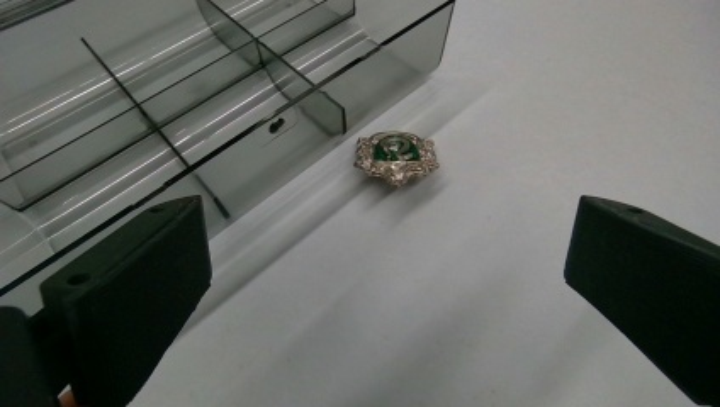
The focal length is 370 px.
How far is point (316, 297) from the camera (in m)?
0.133
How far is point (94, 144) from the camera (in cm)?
14.9
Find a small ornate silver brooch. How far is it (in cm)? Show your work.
Pixel: (396, 156)
Edge pixels: (357, 159), (435, 159)
Apparent size = 435 - 357 = 78 px
Physical size: about 3.2 cm
Depth = focal length * physical size / apparent size = 370 * 3.2 / 78 = 15.2 cm
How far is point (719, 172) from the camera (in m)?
0.156
